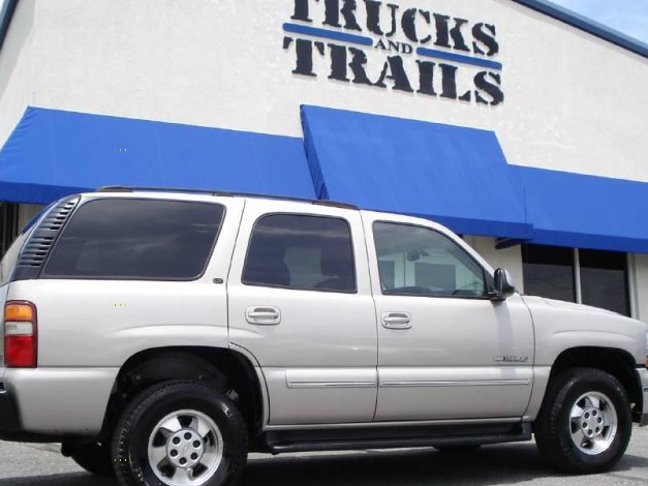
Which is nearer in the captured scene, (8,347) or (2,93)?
(8,347)

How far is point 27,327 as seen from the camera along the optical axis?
4907 millimetres

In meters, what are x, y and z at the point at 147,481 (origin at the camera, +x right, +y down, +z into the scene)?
(-1.10, 1.48, 5.00)

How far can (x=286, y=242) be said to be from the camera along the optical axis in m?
5.93

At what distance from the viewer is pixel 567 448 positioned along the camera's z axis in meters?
6.56

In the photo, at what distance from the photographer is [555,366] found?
22.6ft

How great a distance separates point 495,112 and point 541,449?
10600 mm

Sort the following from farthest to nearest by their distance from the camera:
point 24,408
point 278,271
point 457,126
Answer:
point 457,126, point 278,271, point 24,408

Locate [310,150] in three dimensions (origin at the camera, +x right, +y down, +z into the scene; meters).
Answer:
(-0.22, -1.54, 13.50)

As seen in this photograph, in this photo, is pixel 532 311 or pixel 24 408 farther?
pixel 532 311

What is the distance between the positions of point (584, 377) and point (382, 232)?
6.92 ft

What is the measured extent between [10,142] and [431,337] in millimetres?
7652

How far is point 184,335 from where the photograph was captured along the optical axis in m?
5.28

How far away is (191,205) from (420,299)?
6.08 feet

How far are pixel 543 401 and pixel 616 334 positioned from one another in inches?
36.4

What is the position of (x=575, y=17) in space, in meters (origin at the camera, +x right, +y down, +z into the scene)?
(5.38, -4.84, 17.42)

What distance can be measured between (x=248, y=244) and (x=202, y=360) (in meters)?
0.88

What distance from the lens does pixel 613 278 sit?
55.7 ft

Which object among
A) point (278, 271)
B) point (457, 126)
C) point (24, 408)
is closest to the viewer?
point (24, 408)

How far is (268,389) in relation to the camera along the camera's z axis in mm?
5503

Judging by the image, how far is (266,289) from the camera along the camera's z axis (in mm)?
5648

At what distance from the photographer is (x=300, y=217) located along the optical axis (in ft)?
19.9
